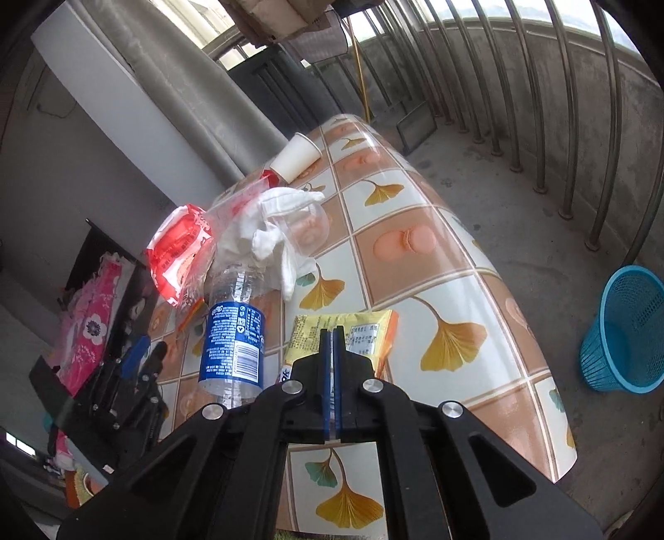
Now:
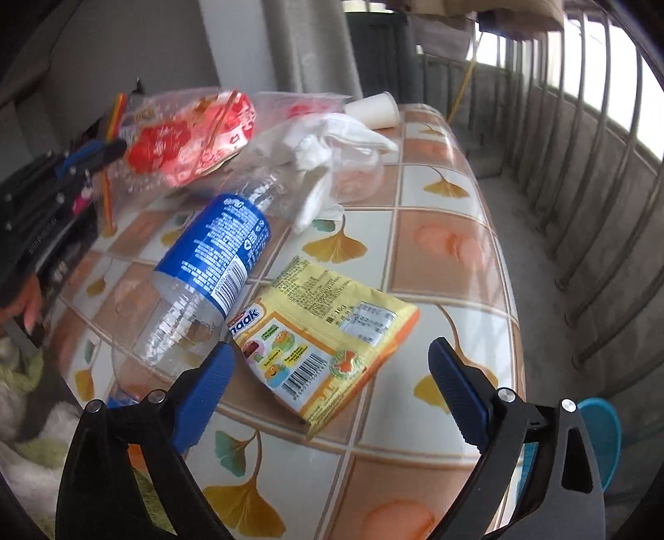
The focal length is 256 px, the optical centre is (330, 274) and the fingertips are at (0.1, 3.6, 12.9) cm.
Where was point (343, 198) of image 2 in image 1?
[309, 250]
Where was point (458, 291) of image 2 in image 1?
[423, 276]
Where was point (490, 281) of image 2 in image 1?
[454, 248]
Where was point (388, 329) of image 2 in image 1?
[376, 337]
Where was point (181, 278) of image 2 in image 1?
[214, 377]
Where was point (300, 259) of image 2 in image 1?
[299, 317]
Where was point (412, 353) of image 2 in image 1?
[406, 340]
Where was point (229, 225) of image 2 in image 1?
[221, 326]
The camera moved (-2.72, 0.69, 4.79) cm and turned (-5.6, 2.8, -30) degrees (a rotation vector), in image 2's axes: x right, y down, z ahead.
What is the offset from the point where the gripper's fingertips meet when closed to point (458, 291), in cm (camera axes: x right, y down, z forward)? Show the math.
In image 1: (423, 276)
Lens distortion: too large to triangulate
Estimated depth ≈ 16.1 cm
Right of the camera ≈ 8.9 cm
Down from the camera ≈ 1.2 cm
From the fingertips = (right, down, depth) - fingertips = (8.9, 1.2, 16.1) - (0.1, 3.6, 12.9) = (8.8, -2.4, 3.2) cm
Would the fingertips close on that exact spot? no
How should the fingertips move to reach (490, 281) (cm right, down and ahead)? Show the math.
In image 1: (454, 248)
Lens distortion: too large to triangulate
Estimated depth ≈ 16.6 cm
Right of the camera ≈ 12.1 cm
Down from the camera ≈ 0.6 cm
From the fingertips = (right, down, depth) - fingertips = (12.1, 0.6, 16.6) - (0.1, 3.6, 12.9) = (12.0, -3.0, 3.7) cm
Would the fingertips close on that exact spot? no
